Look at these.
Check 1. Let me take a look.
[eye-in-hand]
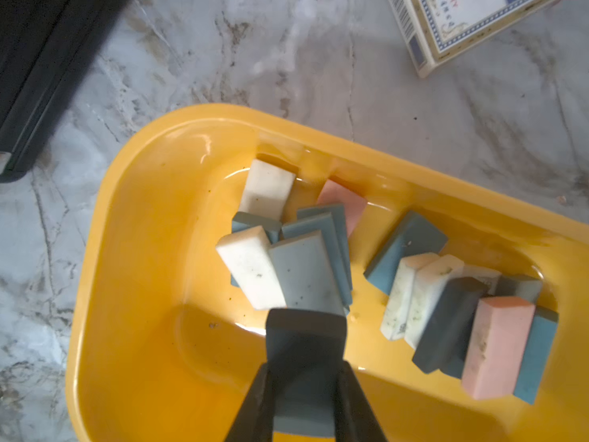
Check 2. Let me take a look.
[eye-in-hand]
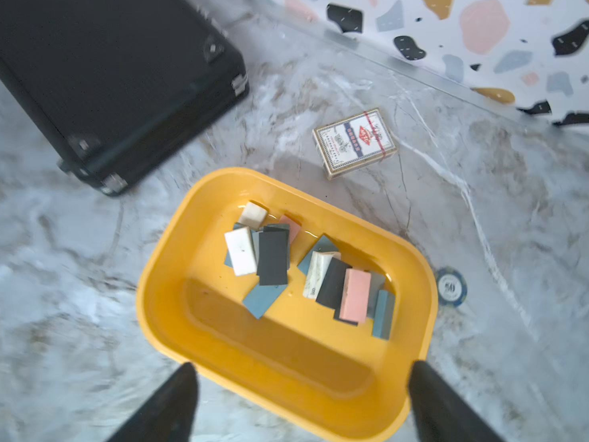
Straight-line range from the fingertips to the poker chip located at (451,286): 26 centimeters.
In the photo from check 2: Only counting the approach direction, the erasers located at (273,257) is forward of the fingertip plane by 15 centimeters.
